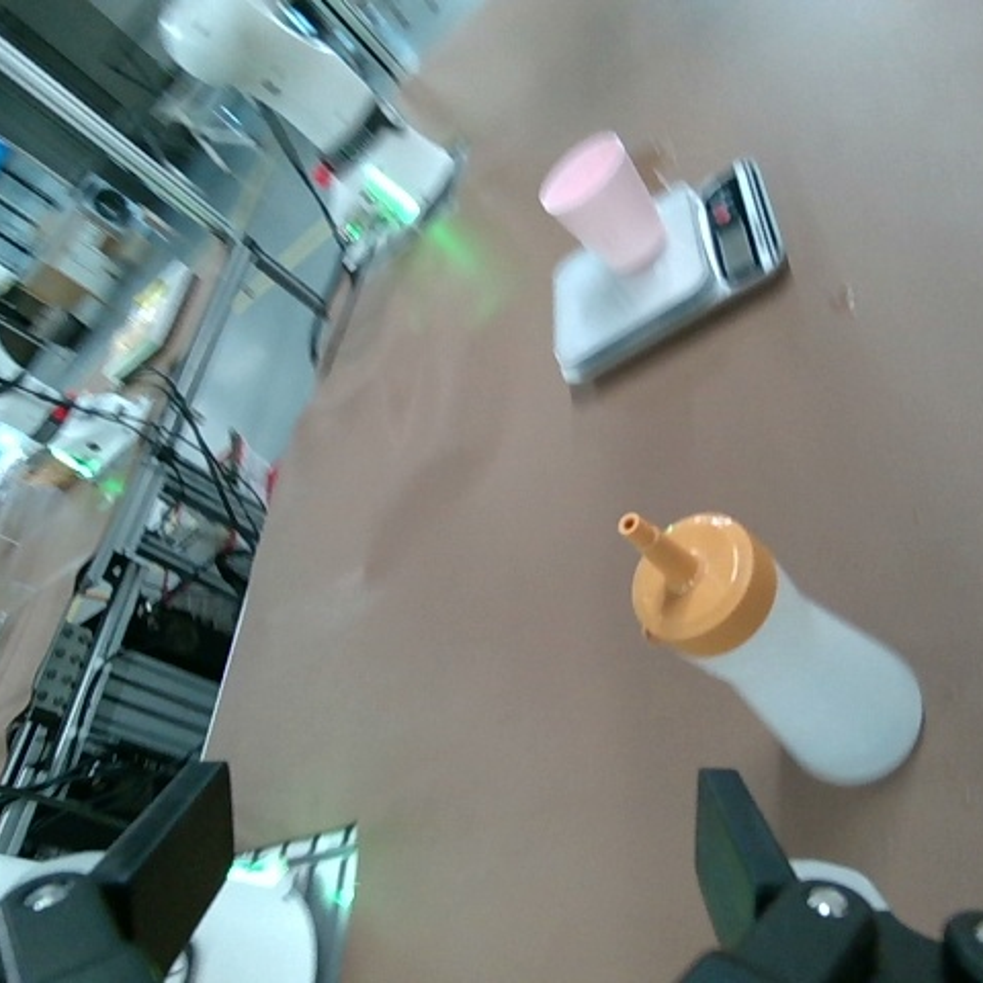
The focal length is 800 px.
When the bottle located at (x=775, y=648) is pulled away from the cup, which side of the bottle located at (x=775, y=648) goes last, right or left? left
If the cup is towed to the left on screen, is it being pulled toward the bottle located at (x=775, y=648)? no
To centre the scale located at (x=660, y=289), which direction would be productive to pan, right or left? right
